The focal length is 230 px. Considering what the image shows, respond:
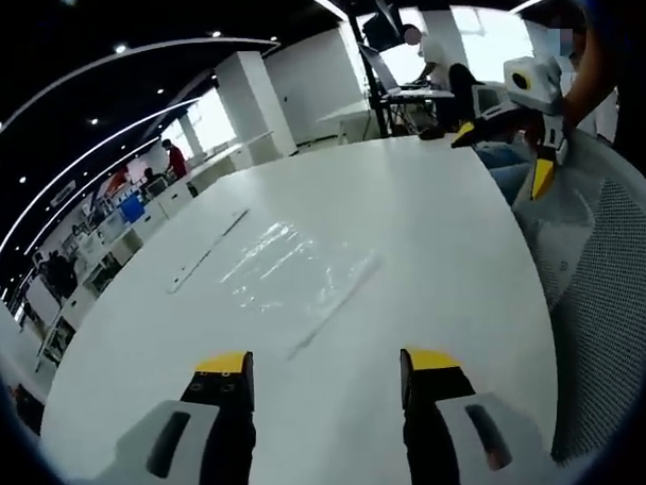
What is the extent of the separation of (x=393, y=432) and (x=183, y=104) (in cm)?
685.3

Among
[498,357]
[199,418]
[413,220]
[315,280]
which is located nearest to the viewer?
[199,418]

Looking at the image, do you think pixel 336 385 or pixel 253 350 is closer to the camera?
pixel 336 385

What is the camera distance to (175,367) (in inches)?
8.98

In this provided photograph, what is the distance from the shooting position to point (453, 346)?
0.16 meters

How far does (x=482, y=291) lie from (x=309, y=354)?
0.638 ft

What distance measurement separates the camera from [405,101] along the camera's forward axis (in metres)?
0.66

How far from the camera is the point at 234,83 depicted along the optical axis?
133.06 inches

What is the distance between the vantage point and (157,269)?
498mm

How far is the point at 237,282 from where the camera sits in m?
0.34

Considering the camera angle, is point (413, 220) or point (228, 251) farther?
point (228, 251)

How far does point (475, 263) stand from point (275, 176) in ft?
2.26

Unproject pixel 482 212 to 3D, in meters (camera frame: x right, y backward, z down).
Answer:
(0.250, -0.283, -0.049)

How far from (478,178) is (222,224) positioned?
24.46 inches

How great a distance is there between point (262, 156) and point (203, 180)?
51.65 inches

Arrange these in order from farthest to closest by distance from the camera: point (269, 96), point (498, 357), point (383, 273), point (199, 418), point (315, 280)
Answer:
point (269, 96), point (315, 280), point (383, 273), point (498, 357), point (199, 418)

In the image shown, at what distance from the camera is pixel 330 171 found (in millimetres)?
602

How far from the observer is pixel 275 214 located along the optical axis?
49.4 cm

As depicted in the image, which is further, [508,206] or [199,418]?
[508,206]

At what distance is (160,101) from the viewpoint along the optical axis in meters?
3.55

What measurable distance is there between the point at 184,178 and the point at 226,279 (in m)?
3.38

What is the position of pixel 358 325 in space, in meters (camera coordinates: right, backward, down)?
(0.037, -0.218, 0.086)

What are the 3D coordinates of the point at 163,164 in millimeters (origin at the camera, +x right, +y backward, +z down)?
(-4770, -5145, -2358)
